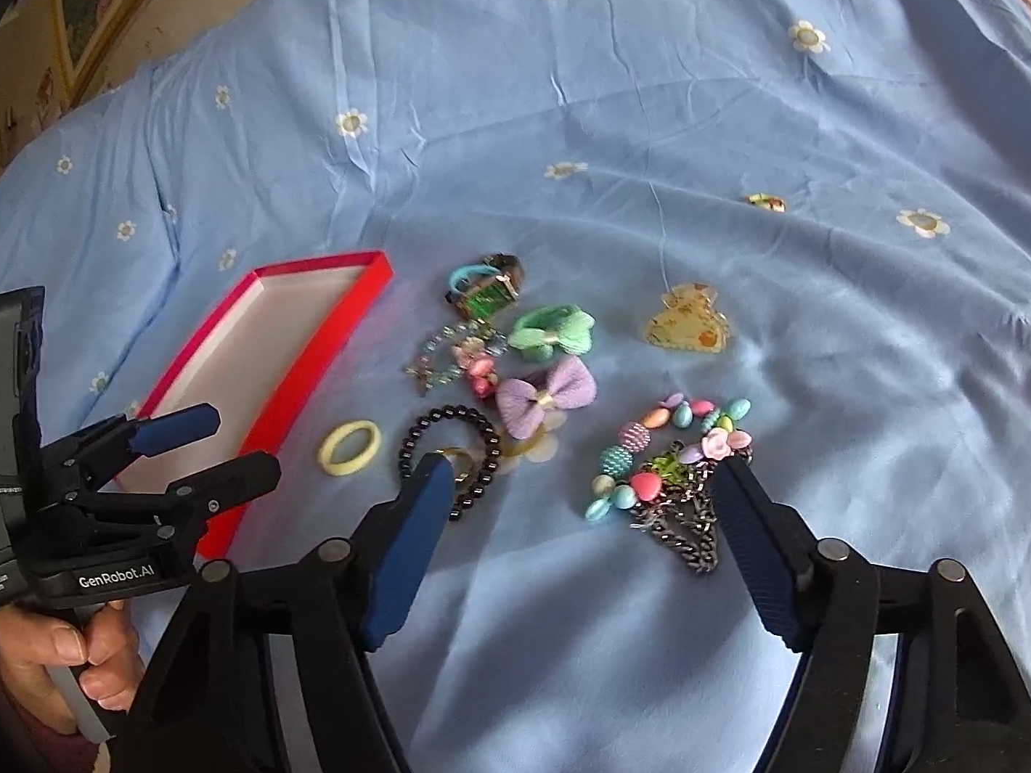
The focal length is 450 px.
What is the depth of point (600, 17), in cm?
44.0
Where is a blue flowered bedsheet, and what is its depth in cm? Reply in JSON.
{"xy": [939, 321], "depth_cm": 18.5}
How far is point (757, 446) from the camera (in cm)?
17.4
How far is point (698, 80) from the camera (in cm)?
42.1
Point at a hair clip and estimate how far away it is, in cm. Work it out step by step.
Position in the image: (568, 387)
Endpoints: (502, 415), (589, 372)
Size in pixels = sqrt((589 - 502)^2 + (415 - 372)^2) = 97 px
True size: about 4.7 cm
Distance from the camera = focal length * true size / size in pixels = 450 * 4.7 / 97 = 21.8 cm
